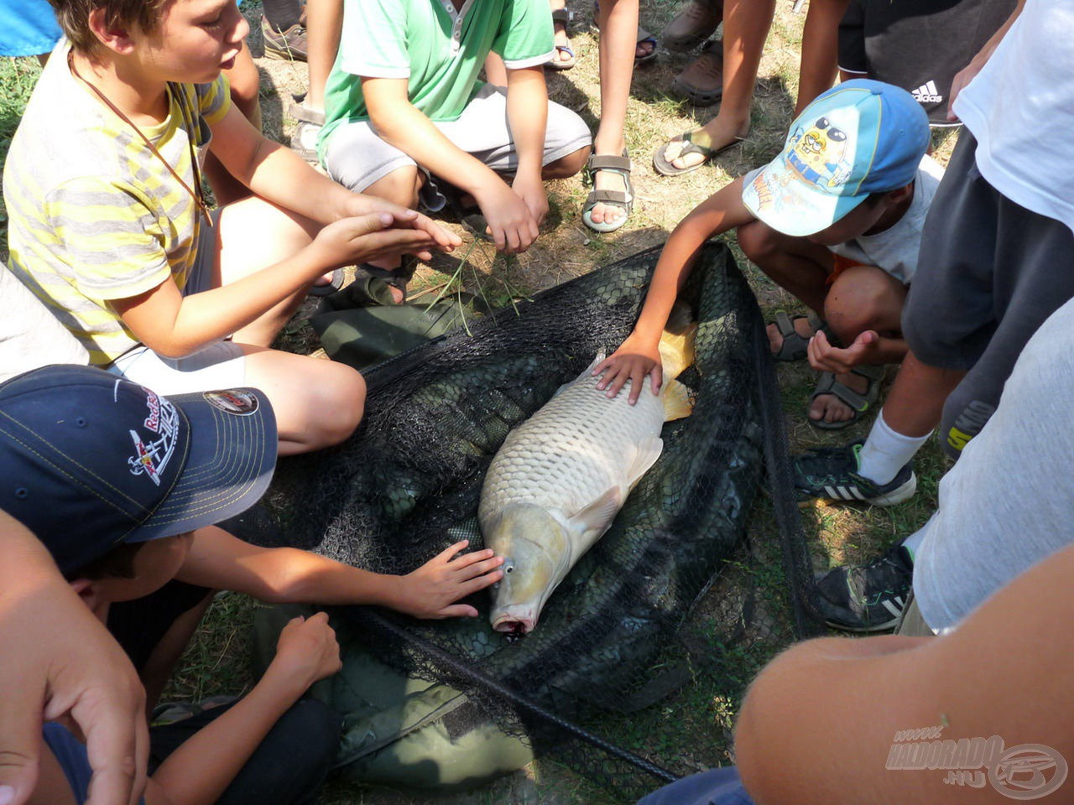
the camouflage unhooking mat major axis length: 95 centimetres.
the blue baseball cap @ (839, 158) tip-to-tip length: 28 centimetres.
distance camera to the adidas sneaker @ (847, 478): 158 centimetres.
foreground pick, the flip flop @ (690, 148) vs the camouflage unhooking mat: The camouflage unhooking mat.
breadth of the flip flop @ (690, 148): 8 centimetres.
